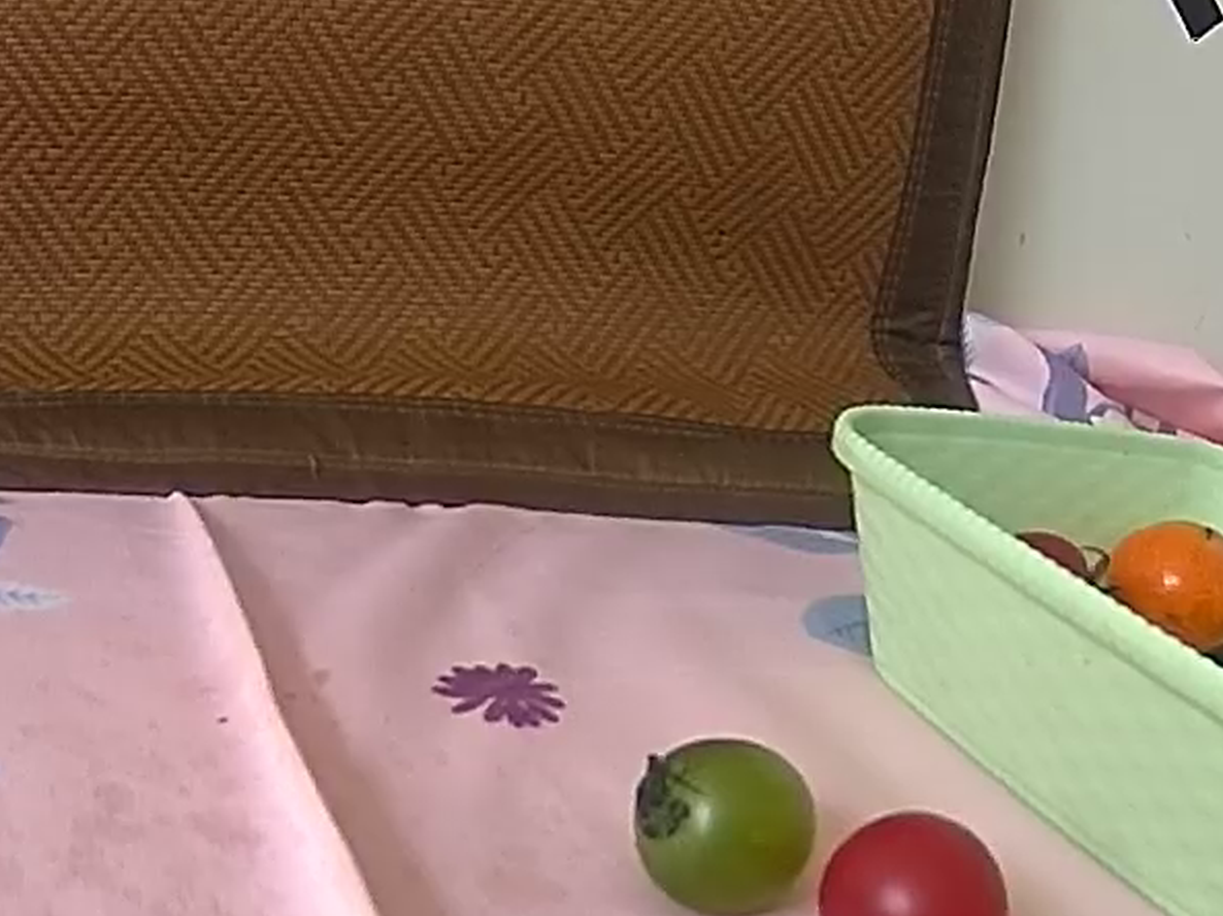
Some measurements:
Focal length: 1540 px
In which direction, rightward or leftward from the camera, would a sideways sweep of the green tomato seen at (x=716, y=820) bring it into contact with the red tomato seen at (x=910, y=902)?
rightward

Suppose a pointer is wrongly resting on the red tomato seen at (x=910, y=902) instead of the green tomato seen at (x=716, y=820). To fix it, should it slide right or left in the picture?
left

